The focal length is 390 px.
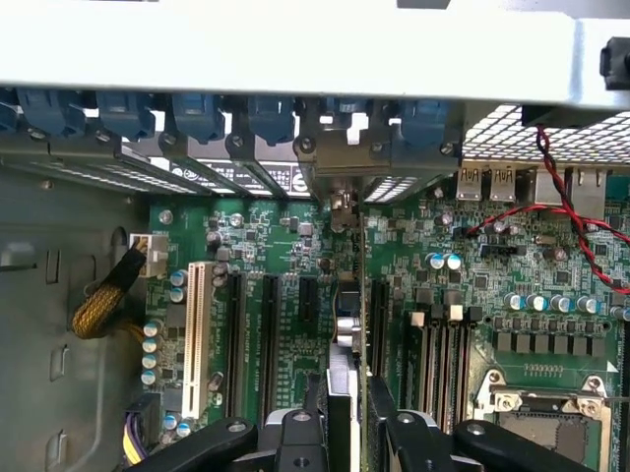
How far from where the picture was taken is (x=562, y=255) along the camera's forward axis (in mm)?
208

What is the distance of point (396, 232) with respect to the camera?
8.74 inches

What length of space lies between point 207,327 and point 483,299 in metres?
0.16

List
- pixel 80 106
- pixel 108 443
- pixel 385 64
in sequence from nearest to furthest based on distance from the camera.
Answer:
pixel 385 64 → pixel 80 106 → pixel 108 443

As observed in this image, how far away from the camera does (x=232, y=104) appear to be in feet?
0.36

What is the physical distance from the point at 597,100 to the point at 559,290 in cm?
17.9

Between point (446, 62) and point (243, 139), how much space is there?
63mm

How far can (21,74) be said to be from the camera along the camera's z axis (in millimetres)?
73

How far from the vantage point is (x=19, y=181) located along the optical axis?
0.14 m

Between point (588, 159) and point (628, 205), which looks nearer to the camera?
point (588, 159)

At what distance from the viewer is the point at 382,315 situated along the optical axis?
21.9cm

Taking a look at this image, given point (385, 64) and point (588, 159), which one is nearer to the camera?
point (385, 64)

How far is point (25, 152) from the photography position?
0.12 m

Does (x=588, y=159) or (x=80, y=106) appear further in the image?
(x=588, y=159)

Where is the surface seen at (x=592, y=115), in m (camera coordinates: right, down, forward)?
(0.060, -0.027, 0.083)

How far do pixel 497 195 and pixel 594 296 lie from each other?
8.5cm

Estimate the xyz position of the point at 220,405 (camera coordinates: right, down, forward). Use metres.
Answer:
(-0.054, 0.096, 0.224)

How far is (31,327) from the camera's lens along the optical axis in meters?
0.15

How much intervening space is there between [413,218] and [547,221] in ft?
0.25

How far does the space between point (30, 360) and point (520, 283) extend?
240mm

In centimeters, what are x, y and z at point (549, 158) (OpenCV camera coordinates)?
(6.5, -2.3, 10.7)

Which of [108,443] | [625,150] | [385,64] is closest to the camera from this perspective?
[385,64]

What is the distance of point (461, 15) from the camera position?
7.0cm
